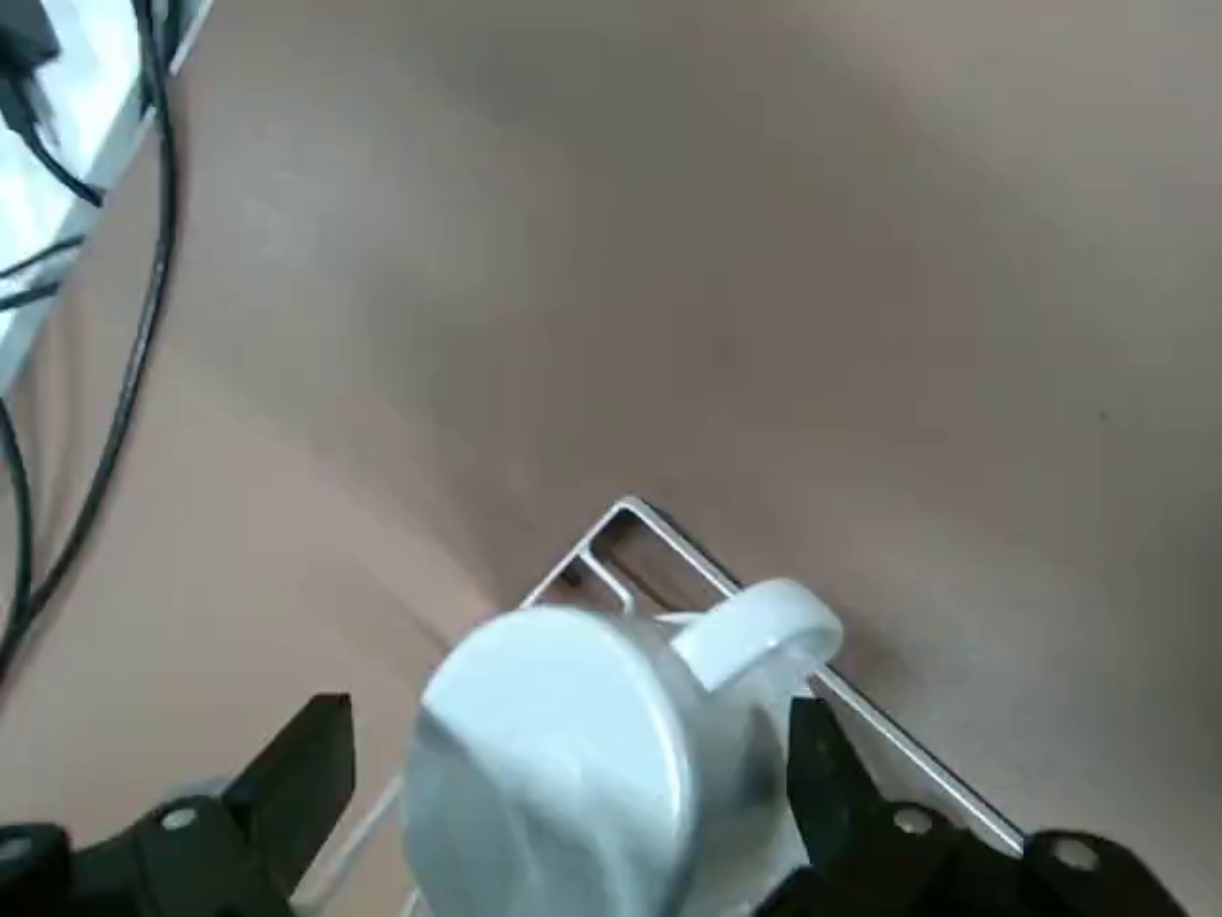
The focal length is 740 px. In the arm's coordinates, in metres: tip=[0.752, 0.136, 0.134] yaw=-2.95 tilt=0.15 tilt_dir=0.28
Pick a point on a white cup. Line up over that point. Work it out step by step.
White cup: at (592, 772)
Spot straight below the gripper: (574, 709)
Gap right in the picture ≈ 0.010 m
Gap up in the picture ≈ 0.004 m
Picture right, in the arm's axes = (cos(yaw), sin(yaw)) = (cos(-2.95), sin(-2.95)) = (-0.982, -0.190)
Picture up, in the arm's axes = (-sin(yaw), cos(yaw)) = (0.190, -0.982)
Move = gap right × picture right + gap up × picture up = 0.010 × (-0.982, -0.190) + 0.004 × (0.190, -0.982) = (-0.009, -0.006) m
New position = tip + move = (0.752, 0.136) + (-0.009, -0.006) = (0.743, 0.130) m
Distance to move = √((-0.009)² + (-0.006)²) = 0.011 m
Lined up already (within 0.02 m)? 0.011 < 0.02, so yes
